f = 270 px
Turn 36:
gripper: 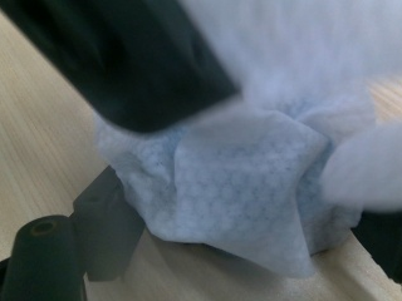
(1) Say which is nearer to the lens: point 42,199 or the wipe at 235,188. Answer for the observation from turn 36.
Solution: The wipe at 235,188
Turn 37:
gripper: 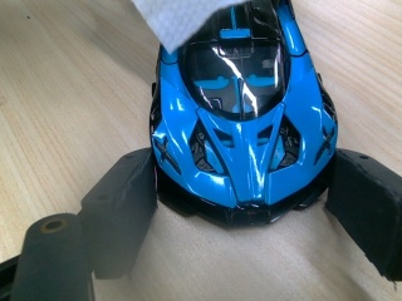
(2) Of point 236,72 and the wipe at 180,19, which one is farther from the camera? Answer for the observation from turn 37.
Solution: The wipe at 180,19
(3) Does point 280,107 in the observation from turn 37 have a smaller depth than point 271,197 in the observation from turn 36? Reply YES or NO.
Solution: NO
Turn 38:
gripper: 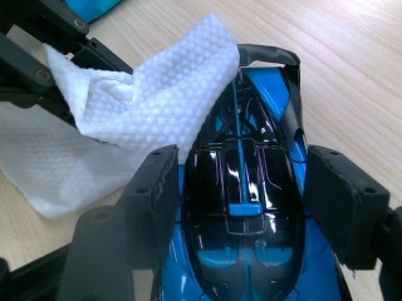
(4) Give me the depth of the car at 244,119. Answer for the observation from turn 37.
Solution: Roughly 3.8 inches
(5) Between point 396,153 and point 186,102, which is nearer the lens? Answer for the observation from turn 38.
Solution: Point 186,102
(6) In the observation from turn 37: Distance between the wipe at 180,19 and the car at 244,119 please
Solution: Roughly 2.0 inches
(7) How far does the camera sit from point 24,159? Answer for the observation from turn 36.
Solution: Roughly 4.7 inches
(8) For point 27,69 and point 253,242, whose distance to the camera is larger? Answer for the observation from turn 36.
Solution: Point 27,69
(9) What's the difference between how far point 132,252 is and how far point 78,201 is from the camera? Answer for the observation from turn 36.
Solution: Roughly 0.9 inches
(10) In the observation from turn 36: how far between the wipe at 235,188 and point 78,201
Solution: Roughly 1.5 inches
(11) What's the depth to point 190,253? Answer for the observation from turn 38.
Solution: Roughly 3.3 inches
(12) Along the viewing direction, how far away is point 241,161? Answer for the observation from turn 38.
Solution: Roughly 3.6 inches
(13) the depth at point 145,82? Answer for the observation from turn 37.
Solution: Roughly 5.5 inches
